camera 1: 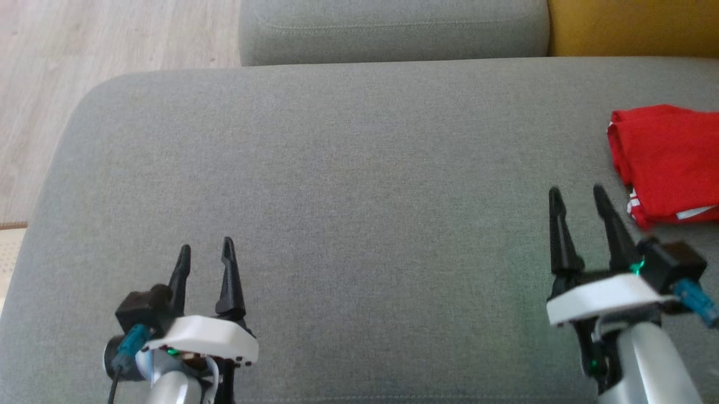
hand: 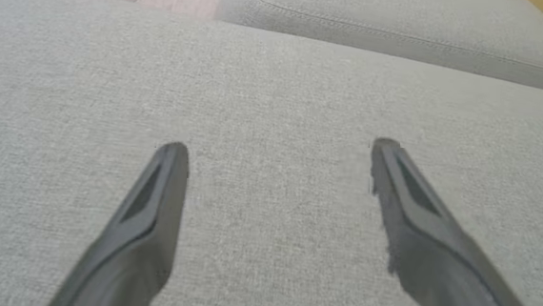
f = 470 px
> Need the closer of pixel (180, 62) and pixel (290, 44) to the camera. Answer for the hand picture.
pixel (180, 62)
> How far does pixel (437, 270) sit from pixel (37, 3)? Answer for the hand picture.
42.8 cm
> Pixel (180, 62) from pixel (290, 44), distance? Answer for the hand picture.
12.1 cm
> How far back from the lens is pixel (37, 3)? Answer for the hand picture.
40.2 cm
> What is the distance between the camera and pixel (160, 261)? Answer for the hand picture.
8.3 cm
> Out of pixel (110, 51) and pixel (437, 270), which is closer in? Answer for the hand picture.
pixel (437, 270)
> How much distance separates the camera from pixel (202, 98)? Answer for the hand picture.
31.7 cm
